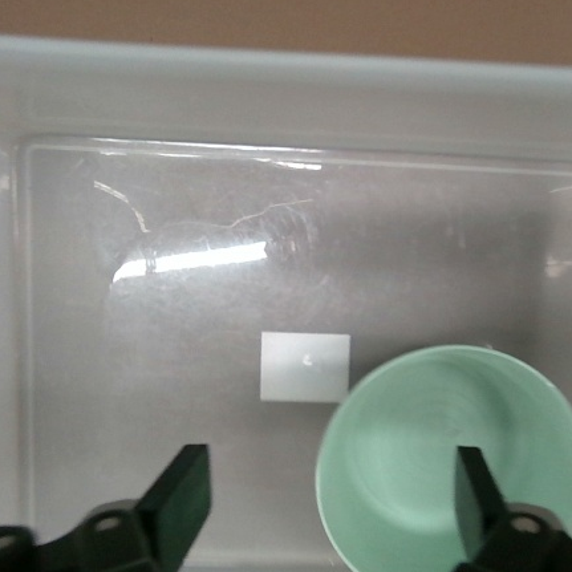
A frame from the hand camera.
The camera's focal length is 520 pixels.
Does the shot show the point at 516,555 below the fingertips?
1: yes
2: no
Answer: 1
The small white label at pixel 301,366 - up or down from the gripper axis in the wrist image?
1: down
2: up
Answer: 2
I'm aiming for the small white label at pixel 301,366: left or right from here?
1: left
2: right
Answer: 1
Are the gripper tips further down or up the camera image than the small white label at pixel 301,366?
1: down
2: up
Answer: 1
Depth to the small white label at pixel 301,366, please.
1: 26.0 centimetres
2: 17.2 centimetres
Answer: 1
